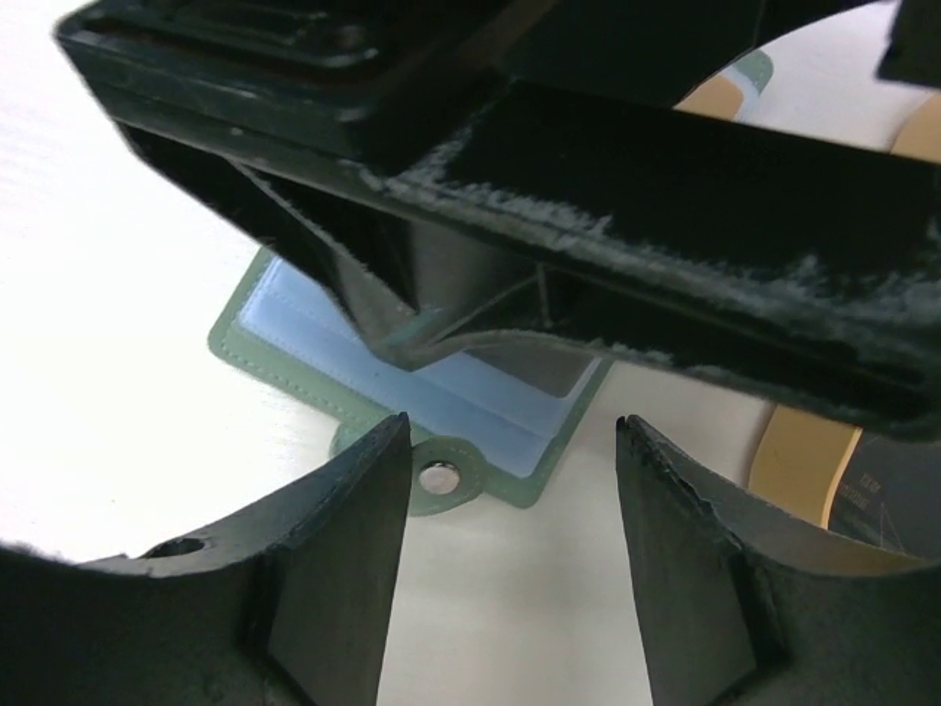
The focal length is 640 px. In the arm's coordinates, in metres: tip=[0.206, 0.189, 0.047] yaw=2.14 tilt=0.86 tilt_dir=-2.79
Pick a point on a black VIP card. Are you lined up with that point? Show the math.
Black VIP card: pixel (922, 491)
Where the gripper would land if lowered straight down: (481, 405)
Gap right in the picture ≈ 0.137 m
Gap up in the picture ≈ -0.028 m
Picture right, in the arm's axes = (cos(yaw), sin(yaw)) = (cos(2.14), sin(2.14)) = (-0.539, 0.842)
Picture up, in the arm's axes = (-sin(yaw), cos(yaw)) = (-0.842, -0.539)
Move = gap right × picture right + gap up × picture up = 0.137 × (-0.539, 0.842) + (-0.028) × (-0.842, -0.539) = (-0.050, 0.130) m
Target = tip + move = (0.206, 0.189) + (-0.050, 0.130) = (0.156, 0.319) m
Length of the move = √((-0.050)² + 0.130²) = 0.139 m
Lined up (within 0.02 m)? 0.139 ≥ 0.02, so no
